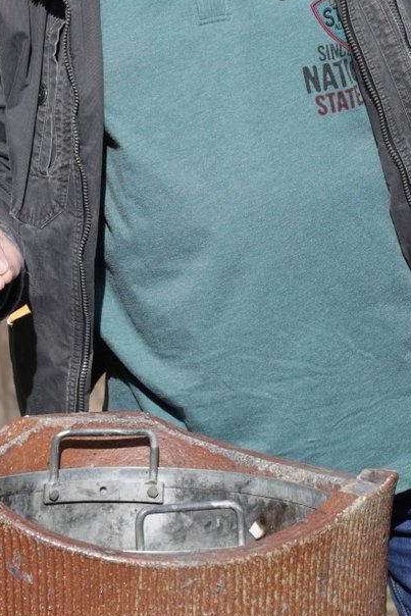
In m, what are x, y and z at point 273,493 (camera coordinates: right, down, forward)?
(0.08, 0.20, 3.80)

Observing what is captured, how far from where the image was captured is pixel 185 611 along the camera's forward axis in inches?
128

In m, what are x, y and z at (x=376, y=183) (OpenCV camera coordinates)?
(0.21, -0.15, 4.25)

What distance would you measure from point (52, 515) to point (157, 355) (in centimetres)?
59

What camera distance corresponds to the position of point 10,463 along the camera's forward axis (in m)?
3.88

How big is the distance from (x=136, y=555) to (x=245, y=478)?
0.60 m

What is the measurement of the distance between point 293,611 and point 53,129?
1136mm

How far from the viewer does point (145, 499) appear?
389 cm

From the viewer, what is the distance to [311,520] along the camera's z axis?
340 centimetres

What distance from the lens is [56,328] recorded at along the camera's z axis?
14.5 ft

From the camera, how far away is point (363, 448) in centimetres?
439

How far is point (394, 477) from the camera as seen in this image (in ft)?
11.9

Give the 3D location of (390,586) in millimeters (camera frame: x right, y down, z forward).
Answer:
(281, 424, 5225)

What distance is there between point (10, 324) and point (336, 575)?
1.32 m

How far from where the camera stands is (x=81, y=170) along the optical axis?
4.28m

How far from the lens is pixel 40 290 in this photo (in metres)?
4.40

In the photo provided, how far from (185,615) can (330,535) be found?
192mm

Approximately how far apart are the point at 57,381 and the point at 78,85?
449mm
